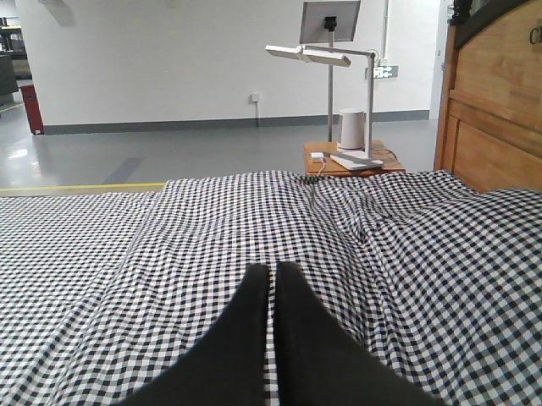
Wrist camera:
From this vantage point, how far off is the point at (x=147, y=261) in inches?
36.6
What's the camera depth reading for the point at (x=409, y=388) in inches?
2.5
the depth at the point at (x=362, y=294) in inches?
32.6
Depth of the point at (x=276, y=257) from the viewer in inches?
35.1
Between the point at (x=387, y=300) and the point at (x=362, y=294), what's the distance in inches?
1.9
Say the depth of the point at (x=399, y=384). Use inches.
2.6
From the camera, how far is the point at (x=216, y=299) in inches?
30.3
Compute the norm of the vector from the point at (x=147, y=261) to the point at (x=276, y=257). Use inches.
11.4
